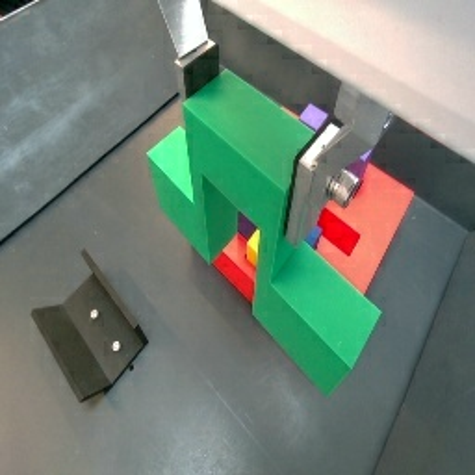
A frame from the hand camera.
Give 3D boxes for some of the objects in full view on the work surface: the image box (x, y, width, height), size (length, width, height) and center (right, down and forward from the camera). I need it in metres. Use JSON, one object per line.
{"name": "black metal bracket", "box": [32, 250, 116, 153], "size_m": [0.119, 0.087, 0.049], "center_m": [-0.188, 0.085, 0.364]}

